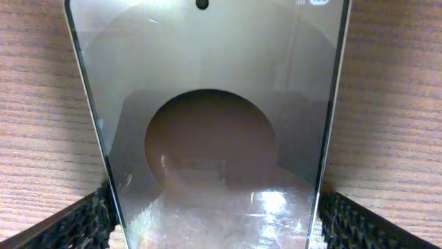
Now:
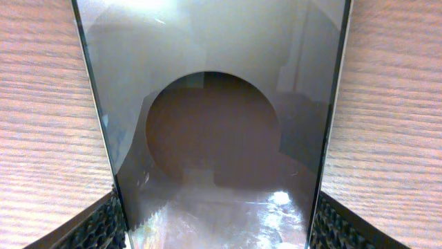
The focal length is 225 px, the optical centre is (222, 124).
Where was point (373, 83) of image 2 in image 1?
[405, 105]
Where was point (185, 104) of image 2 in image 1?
[183, 130]
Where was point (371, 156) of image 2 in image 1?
[397, 185]
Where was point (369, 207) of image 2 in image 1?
hidden
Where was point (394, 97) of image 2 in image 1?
[429, 120]
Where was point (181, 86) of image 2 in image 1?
[179, 110]
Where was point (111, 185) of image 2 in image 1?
hidden
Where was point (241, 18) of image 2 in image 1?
[251, 29]
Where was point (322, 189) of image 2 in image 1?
hidden
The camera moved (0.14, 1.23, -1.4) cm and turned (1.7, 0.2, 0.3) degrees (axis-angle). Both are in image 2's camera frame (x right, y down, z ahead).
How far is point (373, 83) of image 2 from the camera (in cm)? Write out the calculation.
In image 1: (405, 105)
Lens distortion: small
Without the rotation = (405, 105) rotated by (-1.7, -0.2, -0.3) degrees = (403, 111)
Disparity in x = 403 - 373 = 30 px
Pixels from centre = 403 - 222 = 181 px
Depth = (focal length * move right - pixels from centre * move ahead) / disparity = (225 * 0.14 - 181 * (-1.4)) / 30 = (31.5 - (-253.4)) / 30 = 284.9 / 30 = 9.5 cm
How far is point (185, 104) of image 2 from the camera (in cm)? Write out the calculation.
In image 1: (183, 130)
Lens distortion: small
Without the rotation = (183, 130) rotated by (-1.7, -0.2, -0.3) degrees = (182, 137)
Disparity in y = 137 - 104 = 33 px
Pixels from centre = 137 - 124 = 13 px
Depth = (focal length * move down - pixels from centre * move ahead) / disparity = (225 * 1.23 - 13 * (-1.4)) / 33 = (276.75 - (-18.2)) / 33 = 294.95 / 33 = 8.9 cm
